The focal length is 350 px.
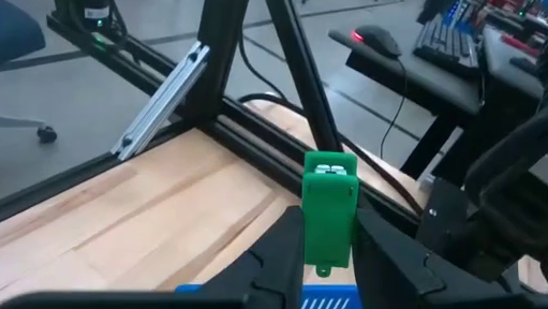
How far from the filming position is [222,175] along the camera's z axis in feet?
1.305

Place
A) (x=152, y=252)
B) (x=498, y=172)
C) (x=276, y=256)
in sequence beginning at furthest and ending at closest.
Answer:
(x=152, y=252)
(x=498, y=172)
(x=276, y=256)

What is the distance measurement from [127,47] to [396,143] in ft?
7.131

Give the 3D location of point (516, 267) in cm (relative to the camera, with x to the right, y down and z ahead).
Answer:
(28.6, 13.3, 38.6)

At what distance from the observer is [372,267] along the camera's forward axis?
8.1 cm

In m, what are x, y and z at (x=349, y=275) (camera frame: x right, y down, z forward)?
(0.075, 0.120, 0.340)

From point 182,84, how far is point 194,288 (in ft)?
0.774

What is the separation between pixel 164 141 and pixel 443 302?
39.4 cm

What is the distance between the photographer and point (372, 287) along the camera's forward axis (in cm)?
8.2

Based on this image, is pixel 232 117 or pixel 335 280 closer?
pixel 335 280

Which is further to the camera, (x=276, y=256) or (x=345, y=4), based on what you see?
(x=345, y=4)

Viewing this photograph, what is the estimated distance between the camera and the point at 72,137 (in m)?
1.465

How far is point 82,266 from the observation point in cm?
27.4

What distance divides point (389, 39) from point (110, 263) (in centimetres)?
69.5

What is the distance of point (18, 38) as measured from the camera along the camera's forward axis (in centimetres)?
102.1

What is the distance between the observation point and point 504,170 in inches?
5.60

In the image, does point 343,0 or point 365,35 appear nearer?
point 365,35

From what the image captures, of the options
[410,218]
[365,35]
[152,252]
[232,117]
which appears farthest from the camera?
[365,35]

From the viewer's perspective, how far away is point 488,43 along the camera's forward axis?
0.750 metres

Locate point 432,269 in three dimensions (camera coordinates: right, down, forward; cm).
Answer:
(3.1, 2.2, 6.5)

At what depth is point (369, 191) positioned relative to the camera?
0.423 metres

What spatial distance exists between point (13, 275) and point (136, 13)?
9.333ft

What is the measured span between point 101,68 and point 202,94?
1750 millimetres
